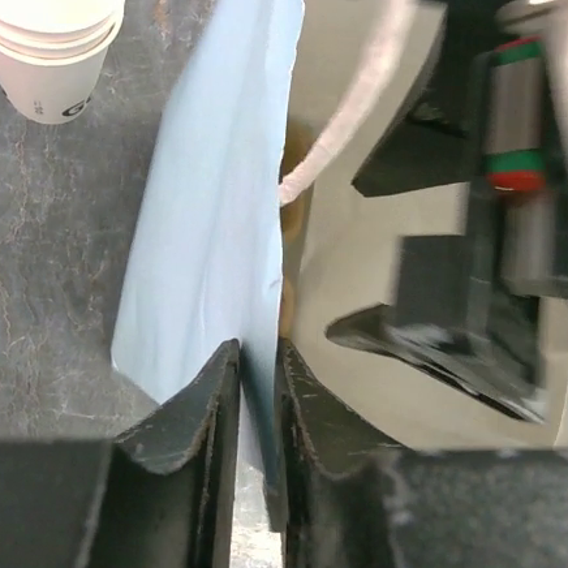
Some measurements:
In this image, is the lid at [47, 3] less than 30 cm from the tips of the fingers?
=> yes
